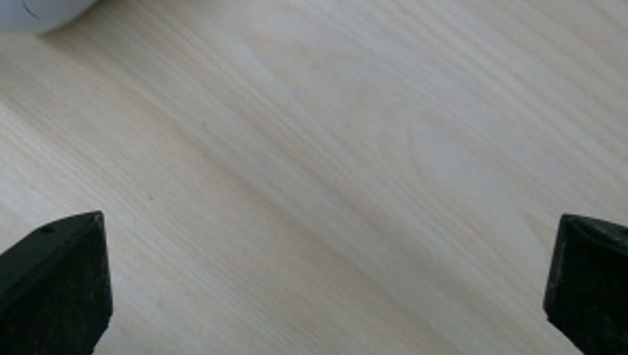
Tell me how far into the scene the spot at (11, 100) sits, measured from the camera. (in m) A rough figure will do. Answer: about 0.21 m
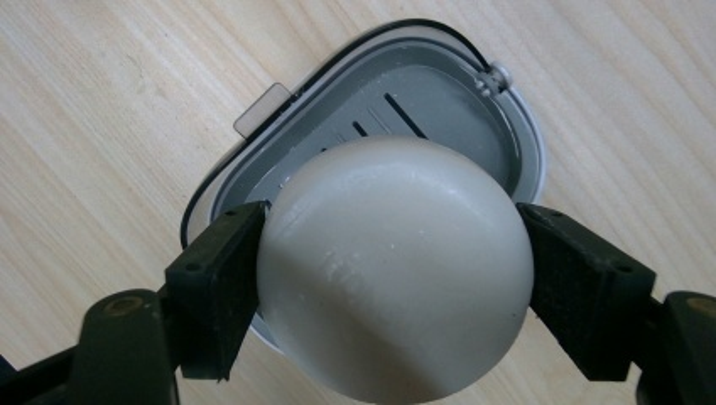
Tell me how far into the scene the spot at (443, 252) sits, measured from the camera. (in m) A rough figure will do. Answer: about 0.07 m
